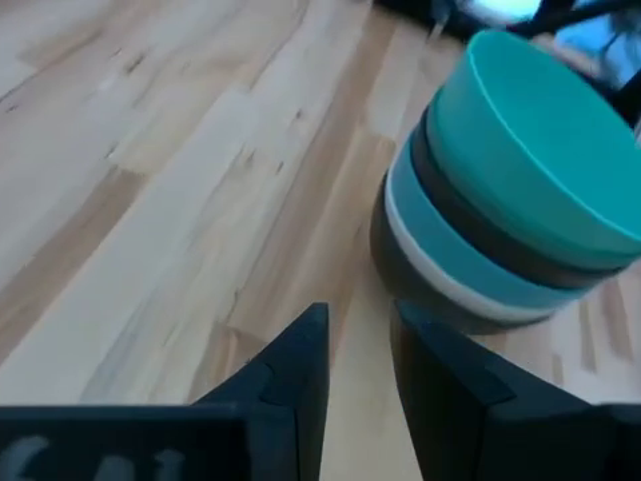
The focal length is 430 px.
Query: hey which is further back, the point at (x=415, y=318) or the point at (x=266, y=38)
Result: the point at (x=266, y=38)
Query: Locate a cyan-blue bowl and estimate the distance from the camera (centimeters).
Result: (x=554, y=134), 30.0 cm
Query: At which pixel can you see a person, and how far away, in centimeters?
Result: not visible
